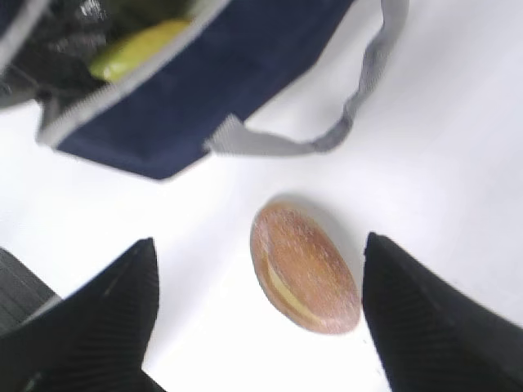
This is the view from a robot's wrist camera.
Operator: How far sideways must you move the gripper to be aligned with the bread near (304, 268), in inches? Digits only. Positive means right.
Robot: 1.4
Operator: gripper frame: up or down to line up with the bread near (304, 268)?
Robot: down
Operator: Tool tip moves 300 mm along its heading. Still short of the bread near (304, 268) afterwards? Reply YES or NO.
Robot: NO
